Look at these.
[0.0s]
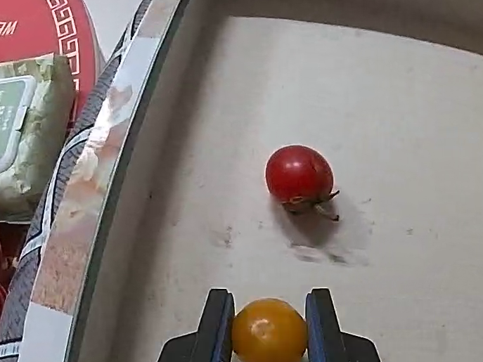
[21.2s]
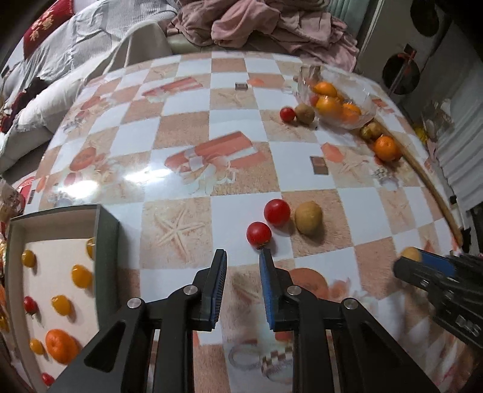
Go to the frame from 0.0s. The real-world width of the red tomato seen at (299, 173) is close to 2.4cm.
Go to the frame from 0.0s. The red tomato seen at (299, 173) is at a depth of 13.8cm.
